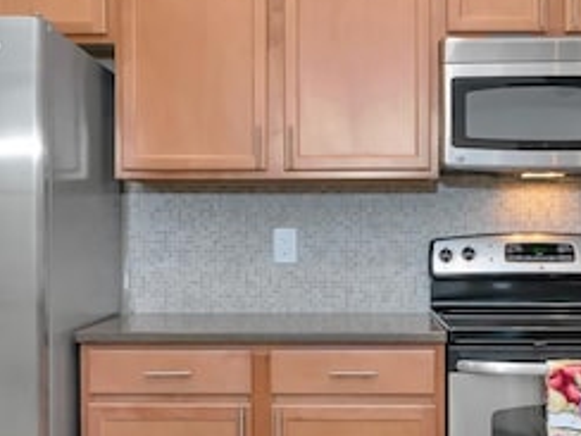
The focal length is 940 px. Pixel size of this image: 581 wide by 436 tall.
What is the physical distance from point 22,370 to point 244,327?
704 mm

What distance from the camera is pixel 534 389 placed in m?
2.71

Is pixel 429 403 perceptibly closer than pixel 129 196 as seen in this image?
Yes

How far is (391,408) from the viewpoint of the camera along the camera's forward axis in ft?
9.09

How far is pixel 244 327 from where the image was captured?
2963 mm

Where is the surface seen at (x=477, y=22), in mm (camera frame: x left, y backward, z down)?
(-613, -3054, -637)

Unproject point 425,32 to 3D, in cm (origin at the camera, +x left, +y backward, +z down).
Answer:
(-44, -307, -61)

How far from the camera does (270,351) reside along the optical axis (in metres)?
2.82

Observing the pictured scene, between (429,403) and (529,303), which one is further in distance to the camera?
(529,303)

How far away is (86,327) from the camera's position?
296 centimetres

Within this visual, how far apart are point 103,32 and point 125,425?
4.22 feet

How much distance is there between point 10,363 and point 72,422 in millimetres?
347

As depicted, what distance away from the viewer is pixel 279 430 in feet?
9.15

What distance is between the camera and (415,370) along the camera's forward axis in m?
2.77

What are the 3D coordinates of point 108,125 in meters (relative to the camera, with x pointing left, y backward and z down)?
(0.61, -3.23, -0.31)

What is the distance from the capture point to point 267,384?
2808mm

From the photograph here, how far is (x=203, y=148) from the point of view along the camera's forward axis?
3131 millimetres

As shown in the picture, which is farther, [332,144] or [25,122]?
[332,144]

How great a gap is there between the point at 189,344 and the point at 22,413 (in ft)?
1.69

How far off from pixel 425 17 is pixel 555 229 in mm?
925

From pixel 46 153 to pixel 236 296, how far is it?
3.57ft
